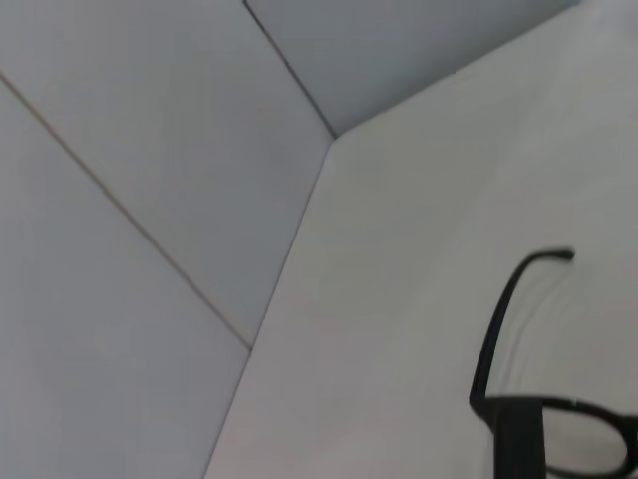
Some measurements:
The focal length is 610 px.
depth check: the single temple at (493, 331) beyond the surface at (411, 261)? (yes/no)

no

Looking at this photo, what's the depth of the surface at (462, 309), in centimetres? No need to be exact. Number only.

39

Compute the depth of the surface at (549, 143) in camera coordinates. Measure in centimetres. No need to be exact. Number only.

48

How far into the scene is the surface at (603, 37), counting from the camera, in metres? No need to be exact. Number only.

0.56

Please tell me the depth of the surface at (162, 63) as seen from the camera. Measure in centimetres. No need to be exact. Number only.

52

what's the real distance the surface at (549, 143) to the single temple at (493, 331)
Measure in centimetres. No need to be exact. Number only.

19

